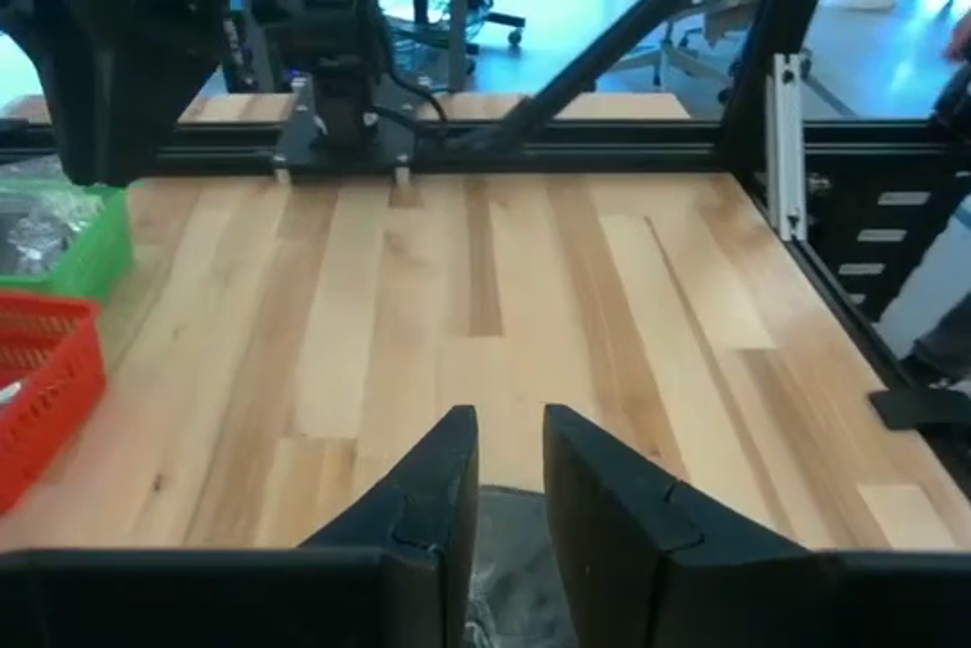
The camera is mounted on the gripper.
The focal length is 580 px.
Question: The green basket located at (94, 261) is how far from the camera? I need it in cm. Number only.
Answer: 38.3

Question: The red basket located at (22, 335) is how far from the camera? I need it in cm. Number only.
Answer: 33.9

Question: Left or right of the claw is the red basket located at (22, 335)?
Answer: left

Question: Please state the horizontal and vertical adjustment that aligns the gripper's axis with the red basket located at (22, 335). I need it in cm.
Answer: 27.1 to the left; 6.3 down

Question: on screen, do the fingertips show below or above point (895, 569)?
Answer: above

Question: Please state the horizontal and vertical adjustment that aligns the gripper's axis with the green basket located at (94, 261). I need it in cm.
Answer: 25.6 to the left; 3.3 down

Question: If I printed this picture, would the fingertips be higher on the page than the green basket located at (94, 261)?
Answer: no

